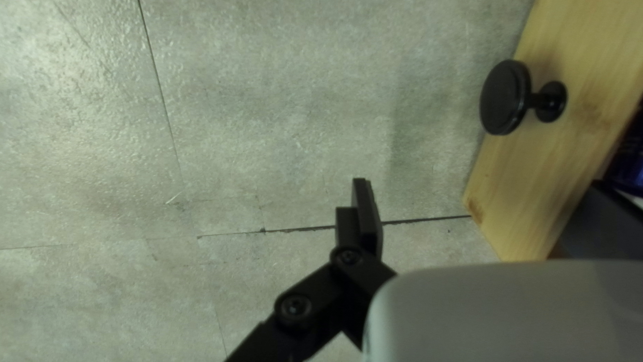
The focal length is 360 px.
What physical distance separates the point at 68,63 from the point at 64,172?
5.9cm

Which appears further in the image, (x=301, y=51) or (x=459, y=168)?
(x=459, y=168)

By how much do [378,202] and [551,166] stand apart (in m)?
0.096

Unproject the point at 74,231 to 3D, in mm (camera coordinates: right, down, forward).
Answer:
(-143, 29, 207)

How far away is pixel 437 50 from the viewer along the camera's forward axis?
174 mm

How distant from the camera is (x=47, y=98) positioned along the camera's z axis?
0.165m

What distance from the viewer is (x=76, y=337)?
25.5cm

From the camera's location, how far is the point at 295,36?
163mm

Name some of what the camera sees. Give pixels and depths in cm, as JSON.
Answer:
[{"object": "tabletop", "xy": [234, 134], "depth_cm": 18.6}, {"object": "open drawer", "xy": [563, 154], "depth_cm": 14.3}]

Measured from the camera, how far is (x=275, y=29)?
6.32 inches

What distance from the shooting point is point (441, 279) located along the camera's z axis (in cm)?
7.8

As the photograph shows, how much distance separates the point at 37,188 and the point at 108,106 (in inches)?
2.57

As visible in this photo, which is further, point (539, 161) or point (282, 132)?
point (282, 132)

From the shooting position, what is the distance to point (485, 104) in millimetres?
157

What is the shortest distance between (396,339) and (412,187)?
6.20 inches

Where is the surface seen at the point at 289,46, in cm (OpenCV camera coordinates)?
(-1.5, -6.3, 16.5)

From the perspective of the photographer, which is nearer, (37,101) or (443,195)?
(37,101)

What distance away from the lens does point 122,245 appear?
0.709 ft
